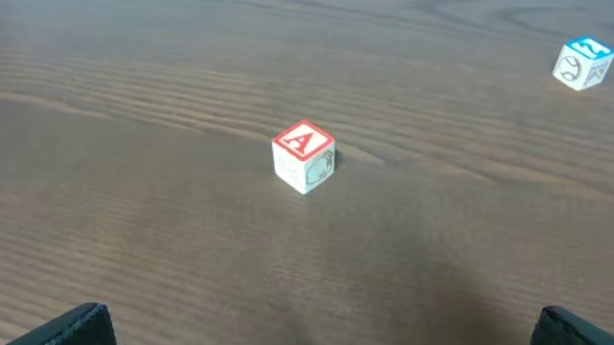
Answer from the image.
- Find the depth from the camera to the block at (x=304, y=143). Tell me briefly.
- Somewhere near 29 cm.
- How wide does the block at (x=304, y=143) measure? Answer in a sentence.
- That'd be about 4 cm.
